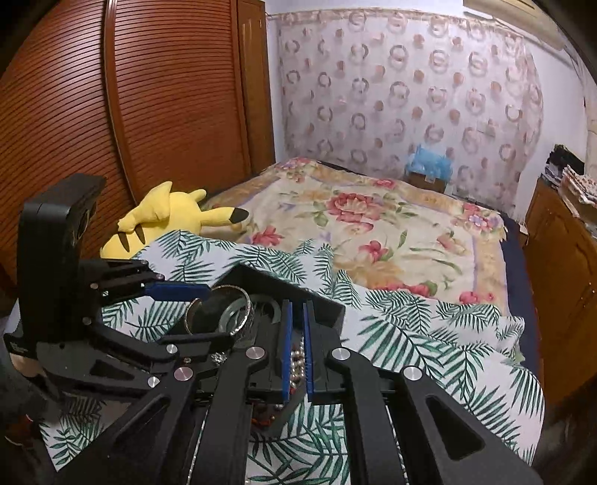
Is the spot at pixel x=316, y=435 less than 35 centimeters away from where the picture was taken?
Yes
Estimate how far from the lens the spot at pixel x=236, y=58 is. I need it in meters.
About 0.870 meters
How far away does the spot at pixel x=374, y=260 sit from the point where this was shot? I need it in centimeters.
About 71.8 centimeters
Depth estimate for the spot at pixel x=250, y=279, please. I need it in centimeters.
About 24.8 centimeters
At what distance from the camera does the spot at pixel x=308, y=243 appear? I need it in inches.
About 30.2 inches
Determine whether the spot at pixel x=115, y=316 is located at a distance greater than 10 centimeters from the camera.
Yes
